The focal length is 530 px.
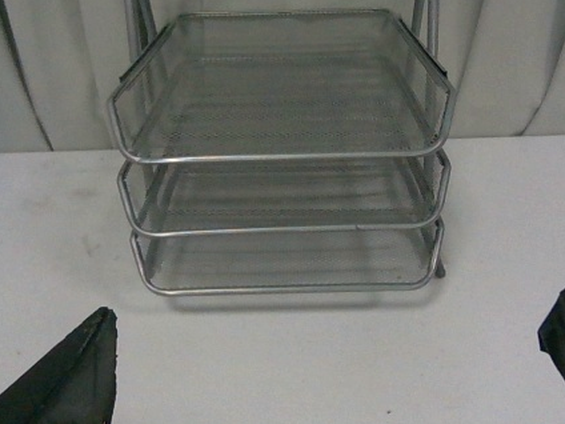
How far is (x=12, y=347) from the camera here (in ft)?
1.48

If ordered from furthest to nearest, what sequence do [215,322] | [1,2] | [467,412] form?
1. [1,2]
2. [215,322]
3. [467,412]

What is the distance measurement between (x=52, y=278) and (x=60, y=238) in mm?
71

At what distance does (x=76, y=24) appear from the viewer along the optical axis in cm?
64.2

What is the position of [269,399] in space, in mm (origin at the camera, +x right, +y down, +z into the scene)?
(-10, 140, 402)

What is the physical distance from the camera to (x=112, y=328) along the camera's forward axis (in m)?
0.10

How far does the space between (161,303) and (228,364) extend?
99 millimetres

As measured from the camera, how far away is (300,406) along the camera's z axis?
1.301 ft

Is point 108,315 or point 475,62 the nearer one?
point 108,315

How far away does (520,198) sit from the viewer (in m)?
0.62

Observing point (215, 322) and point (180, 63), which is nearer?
point (215, 322)

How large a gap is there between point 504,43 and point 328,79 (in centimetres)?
22.4

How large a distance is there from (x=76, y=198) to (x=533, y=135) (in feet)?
2.04

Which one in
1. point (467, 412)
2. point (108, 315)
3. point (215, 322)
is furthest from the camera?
point (215, 322)

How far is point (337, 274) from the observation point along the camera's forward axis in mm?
520

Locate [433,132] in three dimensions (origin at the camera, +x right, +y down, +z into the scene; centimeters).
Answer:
(11.7, -6.2, 41.2)

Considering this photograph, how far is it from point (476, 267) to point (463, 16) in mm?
324

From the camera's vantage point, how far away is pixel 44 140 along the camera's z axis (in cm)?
75.2

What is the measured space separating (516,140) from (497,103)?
0.07 metres

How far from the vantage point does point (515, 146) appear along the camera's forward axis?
732 mm

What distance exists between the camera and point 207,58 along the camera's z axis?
0.67m

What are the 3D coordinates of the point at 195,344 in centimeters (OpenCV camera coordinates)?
(-7.4, 11.1, 44.9)
